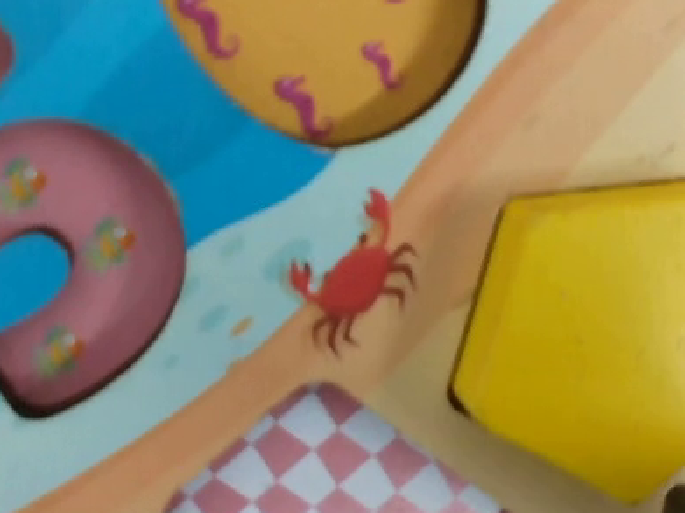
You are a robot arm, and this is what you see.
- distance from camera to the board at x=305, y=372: 11.2 cm
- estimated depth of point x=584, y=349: 11.3 cm
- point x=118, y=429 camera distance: 11.1 cm
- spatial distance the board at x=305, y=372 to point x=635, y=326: 3.5 cm
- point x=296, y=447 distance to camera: 11.9 cm
